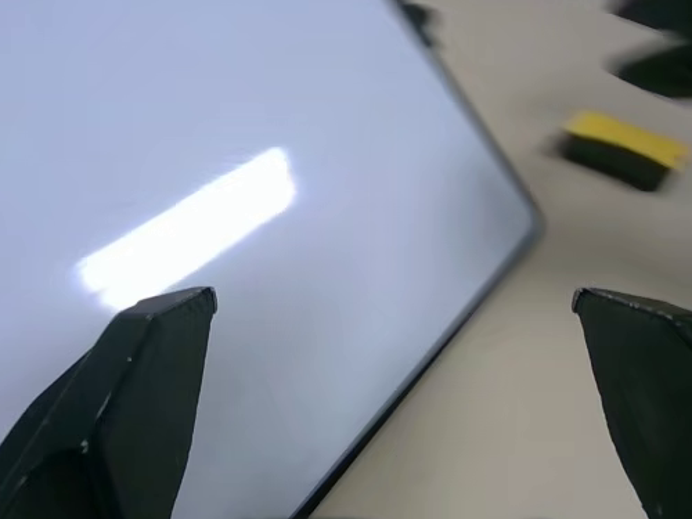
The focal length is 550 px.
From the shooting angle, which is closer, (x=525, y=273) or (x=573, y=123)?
(x=525, y=273)

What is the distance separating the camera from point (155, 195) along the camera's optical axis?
7.02 inches

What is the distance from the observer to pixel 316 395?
0.186 meters

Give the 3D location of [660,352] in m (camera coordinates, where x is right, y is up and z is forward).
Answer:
(0.045, -0.013, 0.077)

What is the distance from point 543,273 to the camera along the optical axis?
27.6cm

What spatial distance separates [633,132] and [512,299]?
0.173m

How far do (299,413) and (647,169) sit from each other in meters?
0.276

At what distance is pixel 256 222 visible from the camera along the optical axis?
0.642 feet

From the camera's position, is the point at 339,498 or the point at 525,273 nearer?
the point at 339,498

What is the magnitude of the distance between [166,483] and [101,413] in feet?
0.067

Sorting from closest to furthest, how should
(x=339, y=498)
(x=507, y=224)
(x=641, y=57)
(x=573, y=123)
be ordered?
(x=339, y=498) < (x=641, y=57) < (x=507, y=224) < (x=573, y=123)

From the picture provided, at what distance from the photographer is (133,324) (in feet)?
0.245

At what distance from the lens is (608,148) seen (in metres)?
0.343

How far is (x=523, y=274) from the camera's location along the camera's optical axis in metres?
0.273

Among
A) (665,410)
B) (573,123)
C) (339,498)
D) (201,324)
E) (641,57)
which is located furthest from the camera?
(573,123)

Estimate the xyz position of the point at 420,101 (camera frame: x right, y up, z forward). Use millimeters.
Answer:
(36, 77, 266)

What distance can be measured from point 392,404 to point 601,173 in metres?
0.237

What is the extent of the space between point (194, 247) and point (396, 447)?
101 mm

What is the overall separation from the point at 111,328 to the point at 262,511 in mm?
112

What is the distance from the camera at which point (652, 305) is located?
8.3cm

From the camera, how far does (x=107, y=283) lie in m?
0.162

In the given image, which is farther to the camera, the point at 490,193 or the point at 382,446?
the point at 490,193

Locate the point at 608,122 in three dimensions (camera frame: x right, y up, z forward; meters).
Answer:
(0.174, 0.091, 0.357)
